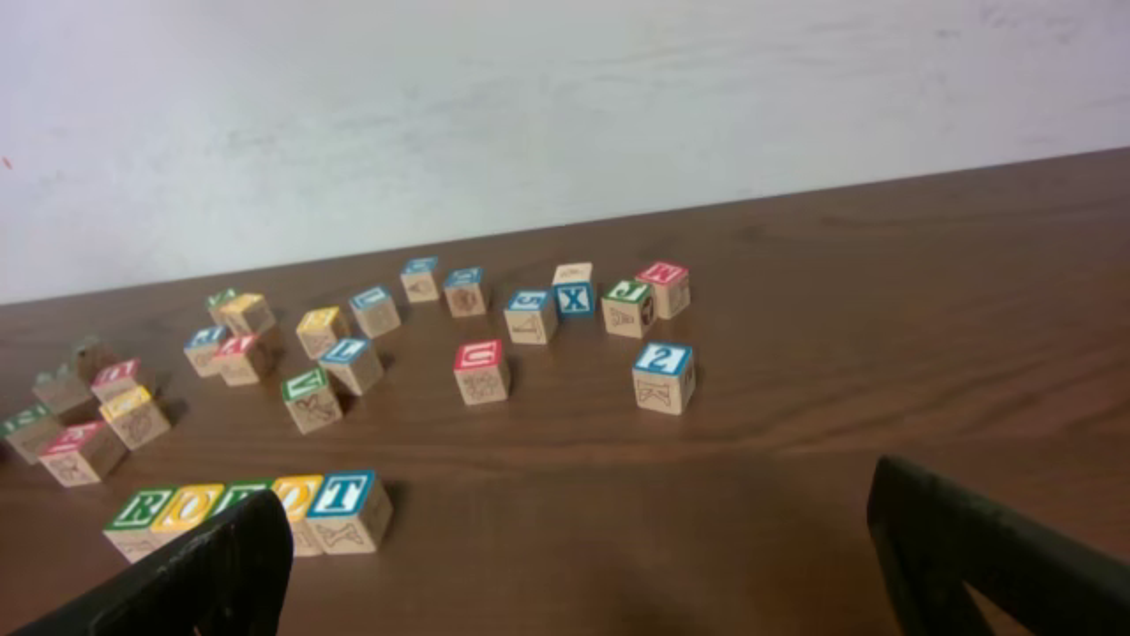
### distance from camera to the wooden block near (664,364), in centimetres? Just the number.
34.2

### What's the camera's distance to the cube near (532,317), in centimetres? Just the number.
42.6

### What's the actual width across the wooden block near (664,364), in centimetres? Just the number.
3.6

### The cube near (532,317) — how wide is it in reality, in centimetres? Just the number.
3.9

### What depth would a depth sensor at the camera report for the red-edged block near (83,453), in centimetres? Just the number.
38.2

